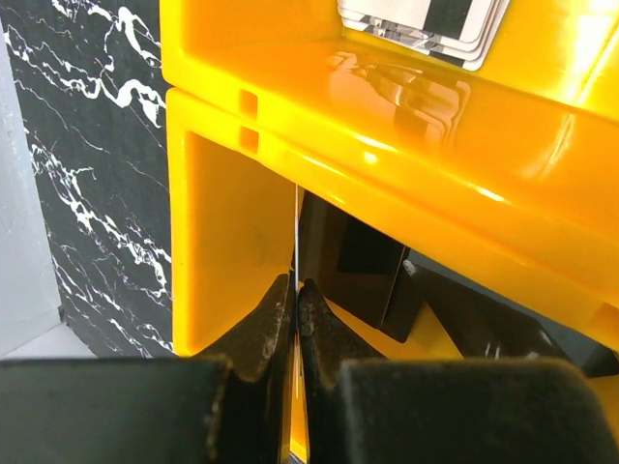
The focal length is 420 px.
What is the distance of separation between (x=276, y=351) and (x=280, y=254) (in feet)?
0.41

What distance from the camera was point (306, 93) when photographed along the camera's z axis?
0.10m

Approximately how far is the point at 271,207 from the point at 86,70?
206 mm

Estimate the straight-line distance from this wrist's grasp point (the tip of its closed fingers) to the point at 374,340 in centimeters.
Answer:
7.3

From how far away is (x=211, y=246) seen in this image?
158mm

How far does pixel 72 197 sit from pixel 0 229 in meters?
0.14

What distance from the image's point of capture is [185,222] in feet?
0.47

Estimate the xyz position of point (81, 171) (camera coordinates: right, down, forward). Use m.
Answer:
(-0.196, -0.052, 0.356)

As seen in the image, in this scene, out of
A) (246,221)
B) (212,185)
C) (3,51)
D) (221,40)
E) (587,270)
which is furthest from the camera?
(3,51)

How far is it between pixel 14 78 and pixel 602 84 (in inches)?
17.15

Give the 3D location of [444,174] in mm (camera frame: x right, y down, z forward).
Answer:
(26, -11, 80)

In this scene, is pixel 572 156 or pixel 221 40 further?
pixel 221 40

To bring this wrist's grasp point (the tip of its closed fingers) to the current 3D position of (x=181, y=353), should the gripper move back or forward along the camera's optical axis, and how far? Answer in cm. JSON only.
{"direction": "forward", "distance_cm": 3.1}

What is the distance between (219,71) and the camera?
105 millimetres

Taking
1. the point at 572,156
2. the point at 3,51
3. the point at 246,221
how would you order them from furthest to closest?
the point at 3,51 > the point at 246,221 > the point at 572,156

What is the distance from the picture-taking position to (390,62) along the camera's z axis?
14.0 centimetres

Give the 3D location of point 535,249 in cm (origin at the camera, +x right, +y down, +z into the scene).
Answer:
(4.0, 0.3, 7.5)

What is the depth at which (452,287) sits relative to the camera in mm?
169

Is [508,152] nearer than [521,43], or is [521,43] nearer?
[508,152]

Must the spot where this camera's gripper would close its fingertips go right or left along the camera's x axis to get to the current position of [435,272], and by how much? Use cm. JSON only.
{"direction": "right", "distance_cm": 5.6}

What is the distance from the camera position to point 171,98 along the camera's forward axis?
0.394 feet

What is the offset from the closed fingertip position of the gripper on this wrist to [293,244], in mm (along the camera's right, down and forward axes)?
(-3, -13, 64)

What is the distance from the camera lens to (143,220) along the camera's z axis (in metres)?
0.32

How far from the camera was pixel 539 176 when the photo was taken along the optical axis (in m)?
0.08

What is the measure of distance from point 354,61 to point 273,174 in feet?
0.18

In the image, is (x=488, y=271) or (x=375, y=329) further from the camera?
(x=375, y=329)
